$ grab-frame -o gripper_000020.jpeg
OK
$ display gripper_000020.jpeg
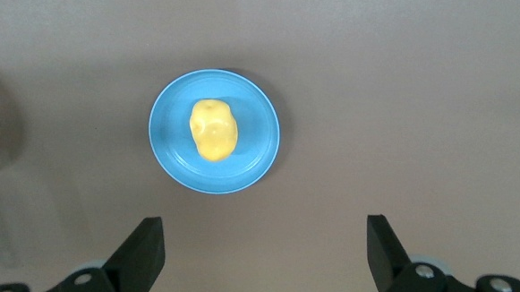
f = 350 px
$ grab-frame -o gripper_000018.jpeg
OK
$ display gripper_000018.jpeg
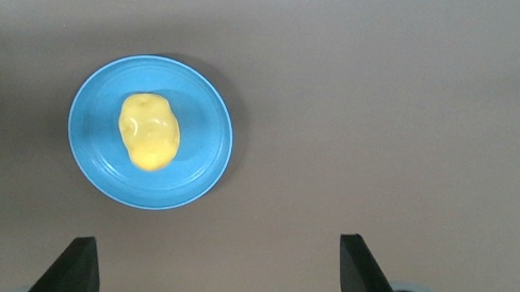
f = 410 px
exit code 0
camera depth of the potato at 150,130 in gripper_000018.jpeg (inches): 18
